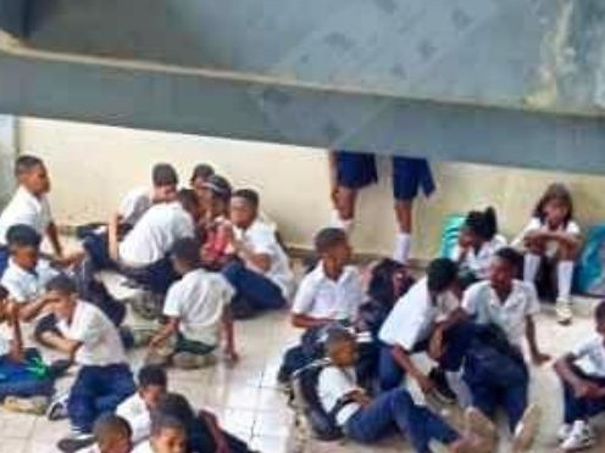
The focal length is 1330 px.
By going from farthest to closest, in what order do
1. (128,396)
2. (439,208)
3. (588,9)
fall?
1. (439,208)
2. (128,396)
3. (588,9)

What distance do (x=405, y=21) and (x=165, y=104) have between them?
0.96 metres

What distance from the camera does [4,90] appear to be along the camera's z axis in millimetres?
4401

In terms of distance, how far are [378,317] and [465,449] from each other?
3.20 feet

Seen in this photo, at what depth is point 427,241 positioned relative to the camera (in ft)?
28.9

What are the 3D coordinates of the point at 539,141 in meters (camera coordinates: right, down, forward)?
(0.79, -0.28, 4.40)

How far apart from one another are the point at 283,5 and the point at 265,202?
496cm

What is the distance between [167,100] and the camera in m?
4.48

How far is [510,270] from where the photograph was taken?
7.49 m

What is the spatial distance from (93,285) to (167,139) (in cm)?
121

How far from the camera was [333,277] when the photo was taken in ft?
24.7

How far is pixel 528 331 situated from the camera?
299 inches

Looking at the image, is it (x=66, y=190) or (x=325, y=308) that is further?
(x=66, y=190)

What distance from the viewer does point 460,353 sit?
733 cm

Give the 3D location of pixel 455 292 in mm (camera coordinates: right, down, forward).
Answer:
(849, 369, 7345)

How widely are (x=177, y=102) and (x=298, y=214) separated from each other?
4.42 meters

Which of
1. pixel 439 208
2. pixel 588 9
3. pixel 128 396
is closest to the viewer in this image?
pixel 588 9

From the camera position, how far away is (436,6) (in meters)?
3.90

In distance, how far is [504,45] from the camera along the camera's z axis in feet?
12.9

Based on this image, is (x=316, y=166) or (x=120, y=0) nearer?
(x=120, y=0)

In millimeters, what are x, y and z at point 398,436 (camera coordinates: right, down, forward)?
(513, 1128, 7078)

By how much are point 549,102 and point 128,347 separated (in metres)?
4.30

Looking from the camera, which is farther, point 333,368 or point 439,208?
point 439,208
